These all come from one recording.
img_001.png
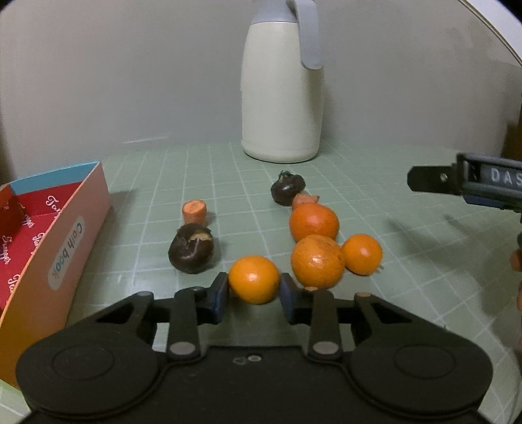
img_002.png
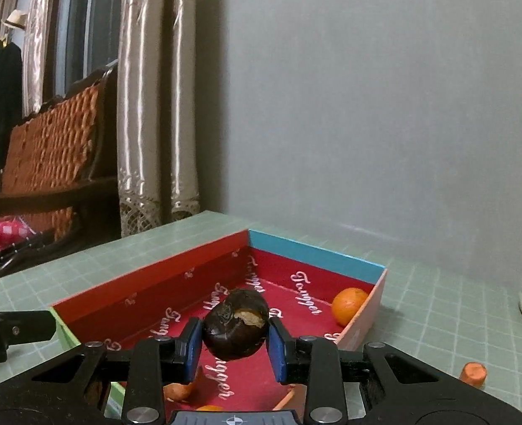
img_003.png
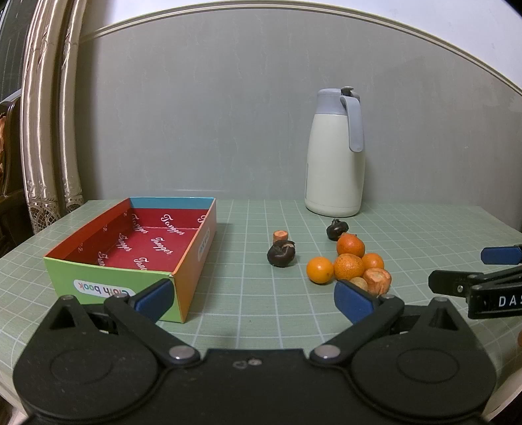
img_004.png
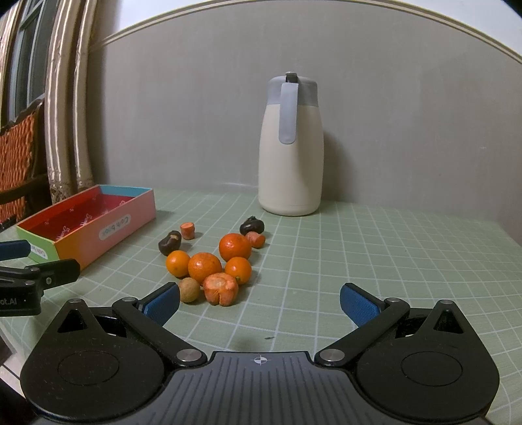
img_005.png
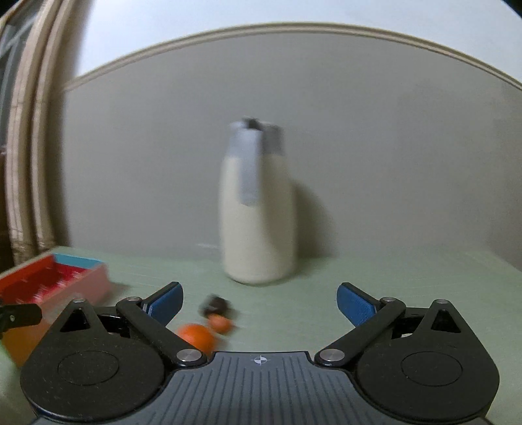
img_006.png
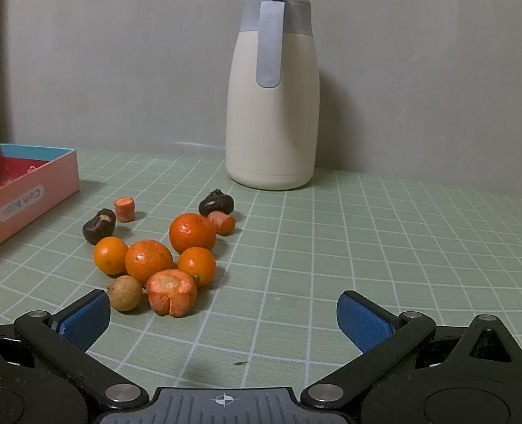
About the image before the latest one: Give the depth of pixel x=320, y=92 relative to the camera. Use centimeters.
Roughly 45.3 centimeters.
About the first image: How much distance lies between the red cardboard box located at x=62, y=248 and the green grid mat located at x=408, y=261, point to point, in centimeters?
roughly 28.5 centimeters
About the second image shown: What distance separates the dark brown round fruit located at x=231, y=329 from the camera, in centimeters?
That's 11.6 centimeters.
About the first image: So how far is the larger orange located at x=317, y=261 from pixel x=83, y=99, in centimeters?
Approximately 51.0 centimeters.
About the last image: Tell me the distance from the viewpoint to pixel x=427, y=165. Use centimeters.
It's roughly 55.8 centimeters from the lens.
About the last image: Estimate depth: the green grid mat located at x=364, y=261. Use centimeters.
32.2 centimeters.
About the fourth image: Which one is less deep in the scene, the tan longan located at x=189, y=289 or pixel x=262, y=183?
The tan longan located at x=189, y=289.
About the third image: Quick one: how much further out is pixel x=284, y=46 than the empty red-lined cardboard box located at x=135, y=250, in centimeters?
Depth difference is 19.5 centimeters.
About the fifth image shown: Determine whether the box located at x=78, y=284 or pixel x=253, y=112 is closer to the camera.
The box located at x=78, y=284 is the nearer one.
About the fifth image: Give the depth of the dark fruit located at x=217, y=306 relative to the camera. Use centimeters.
The camera is 29.1 centimeters from the dark fruit located at x=217, y=306.
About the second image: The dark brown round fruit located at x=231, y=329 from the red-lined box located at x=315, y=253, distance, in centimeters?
Roughly 20.8 centimeters in a straight line.
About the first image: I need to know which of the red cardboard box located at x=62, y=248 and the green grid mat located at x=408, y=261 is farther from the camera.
The green grid mat is farther.
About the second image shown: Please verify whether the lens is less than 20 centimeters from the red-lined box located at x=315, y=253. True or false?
false
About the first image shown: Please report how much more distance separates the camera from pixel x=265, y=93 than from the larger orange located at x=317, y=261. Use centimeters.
14.6 centimeters, approximately.
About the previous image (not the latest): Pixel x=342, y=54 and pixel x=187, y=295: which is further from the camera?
Pixel x=342, y=54, by depth.
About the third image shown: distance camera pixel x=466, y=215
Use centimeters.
I'd say 53.0 centimeters.
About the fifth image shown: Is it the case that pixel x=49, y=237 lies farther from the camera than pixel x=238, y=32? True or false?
true
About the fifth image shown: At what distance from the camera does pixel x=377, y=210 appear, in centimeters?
It's roughly 48.7 centimeters from the lens.
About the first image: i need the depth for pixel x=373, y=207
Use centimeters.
Roughly 25.8 centimeters.
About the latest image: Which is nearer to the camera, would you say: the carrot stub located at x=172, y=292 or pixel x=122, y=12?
The nearer one is the carrot stub located at x=172, y=292.
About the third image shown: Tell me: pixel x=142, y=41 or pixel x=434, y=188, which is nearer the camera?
Pixel x=142, y=41 is nearer.
